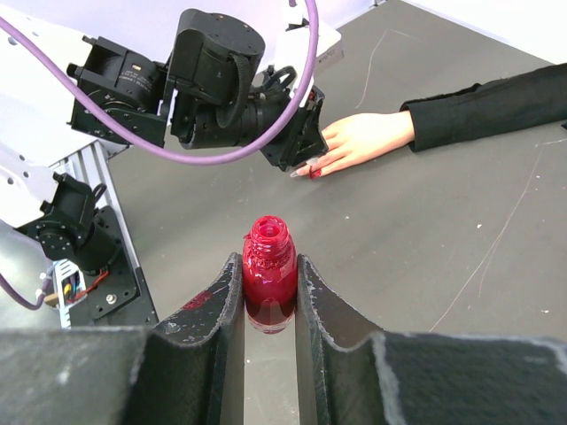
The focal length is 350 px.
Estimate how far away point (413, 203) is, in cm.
46.2
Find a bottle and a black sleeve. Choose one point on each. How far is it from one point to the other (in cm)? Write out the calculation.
Bottle: at (268, 254), depth ~ 11.5 cm
Black sleeve: at (530, 99), depth ~ 46.2 cm
Gap in the image plane ~ 37.7 cm
Depth gap = 46.2 - 11.5 = 34.7 cm
Total distance = sqrt(gap in the image plane**2 + depth gap**2) = sqrt(37.7**2 + 34.7**2) = 51.2 cm
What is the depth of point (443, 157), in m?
0.492
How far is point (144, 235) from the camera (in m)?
0.548
